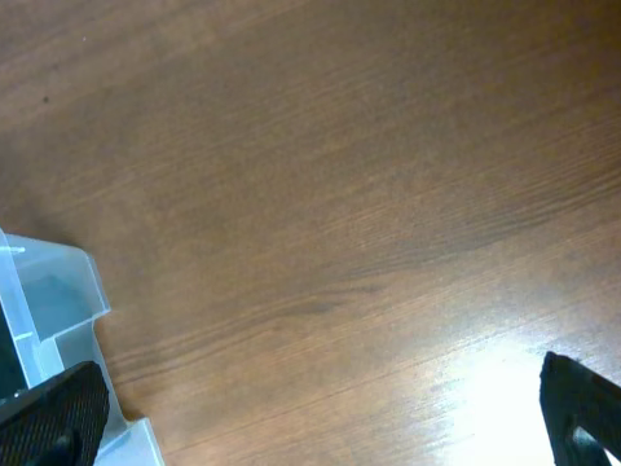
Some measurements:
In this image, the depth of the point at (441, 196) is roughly 38.2cm.
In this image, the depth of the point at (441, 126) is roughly 38.5cm.
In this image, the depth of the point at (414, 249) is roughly 38.0cm.
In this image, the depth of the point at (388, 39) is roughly 39.0cm.
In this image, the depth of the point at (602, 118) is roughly 38.0cm.
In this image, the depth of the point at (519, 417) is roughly 37.1cm.
